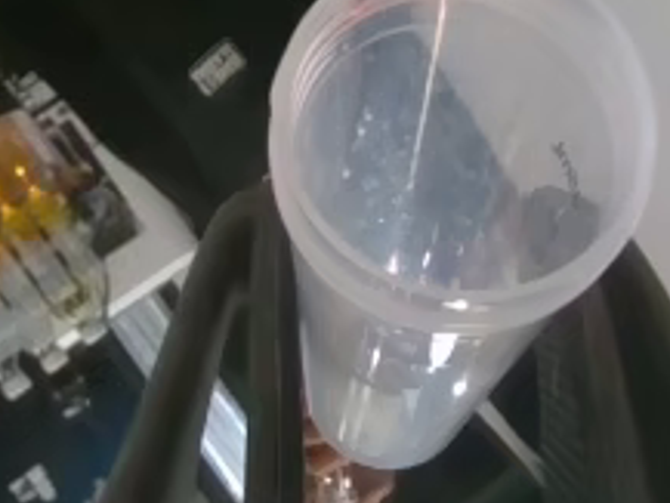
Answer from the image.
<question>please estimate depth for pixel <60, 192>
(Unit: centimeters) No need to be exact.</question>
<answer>111 cm</answer>
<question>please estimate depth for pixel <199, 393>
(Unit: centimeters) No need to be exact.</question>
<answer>10 cm</answer>
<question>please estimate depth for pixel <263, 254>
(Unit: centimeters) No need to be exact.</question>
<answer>11 cm</answer>
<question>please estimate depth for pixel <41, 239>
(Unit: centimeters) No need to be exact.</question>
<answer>113 cm</answer>
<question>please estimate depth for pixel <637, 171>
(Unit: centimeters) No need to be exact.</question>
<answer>9 cm</answer>
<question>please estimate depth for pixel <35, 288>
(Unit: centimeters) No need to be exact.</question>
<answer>115 cm</answer>
